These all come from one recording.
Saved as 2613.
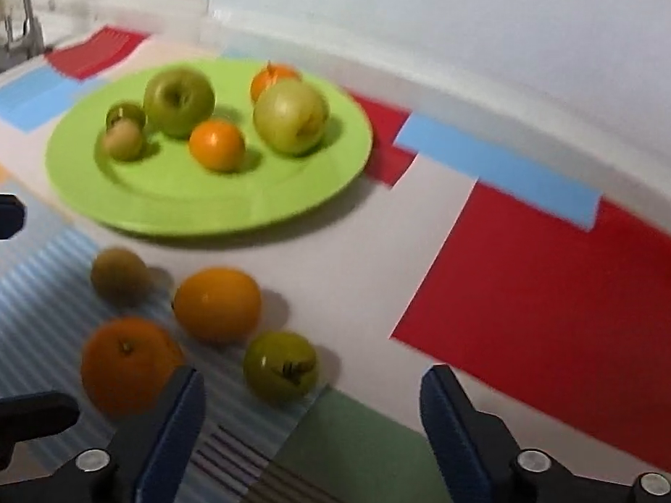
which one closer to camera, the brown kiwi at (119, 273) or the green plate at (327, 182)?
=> The brown kiwi.
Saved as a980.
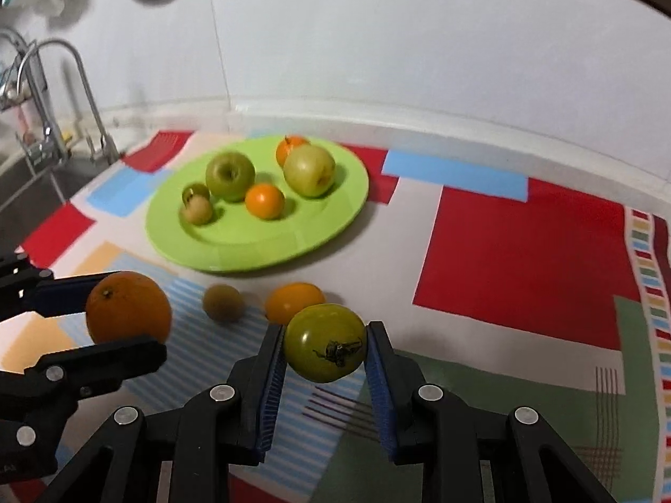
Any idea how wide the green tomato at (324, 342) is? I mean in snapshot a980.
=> 28 mm.
